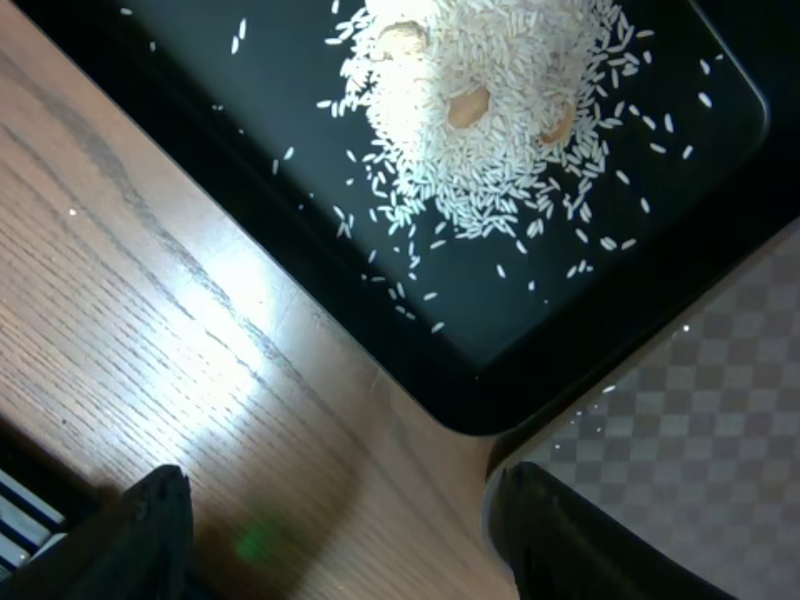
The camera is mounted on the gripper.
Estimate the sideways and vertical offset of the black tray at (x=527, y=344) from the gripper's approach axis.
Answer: It's 8.4 centimeters to the right and 5.2 centimeters down.
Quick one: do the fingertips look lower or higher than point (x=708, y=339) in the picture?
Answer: In the picture, the fingertips appear lower than point (x=708, y=339).
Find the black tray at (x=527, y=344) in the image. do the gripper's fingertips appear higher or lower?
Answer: The gripper's fingertips are lower in the image.
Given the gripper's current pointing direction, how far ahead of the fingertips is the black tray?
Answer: About 13.9 centimeters, forward only.
